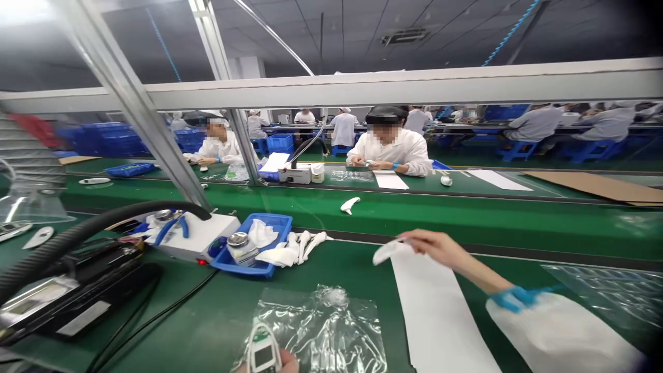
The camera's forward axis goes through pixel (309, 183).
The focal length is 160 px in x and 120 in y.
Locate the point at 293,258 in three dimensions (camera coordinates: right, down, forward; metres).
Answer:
(-0.039, 0.237, 0.384)

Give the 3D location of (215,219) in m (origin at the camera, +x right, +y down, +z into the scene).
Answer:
(-0.252, 0.127, 0.435)

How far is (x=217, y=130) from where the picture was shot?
3.969 ft

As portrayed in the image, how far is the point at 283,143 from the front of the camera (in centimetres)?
337.8

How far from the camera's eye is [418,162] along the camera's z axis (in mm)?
878

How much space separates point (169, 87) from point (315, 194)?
2.466 ft

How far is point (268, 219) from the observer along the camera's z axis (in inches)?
20.56

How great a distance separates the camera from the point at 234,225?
440 millimetres

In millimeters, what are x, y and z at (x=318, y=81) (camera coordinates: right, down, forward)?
(15, -229, 269)

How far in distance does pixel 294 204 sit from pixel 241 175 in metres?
0.392

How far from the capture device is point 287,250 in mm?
387

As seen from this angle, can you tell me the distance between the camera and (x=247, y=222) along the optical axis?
19.75 inches

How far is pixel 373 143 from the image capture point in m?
1.015

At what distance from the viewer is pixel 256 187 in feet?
2.850

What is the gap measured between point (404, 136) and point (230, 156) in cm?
109.9
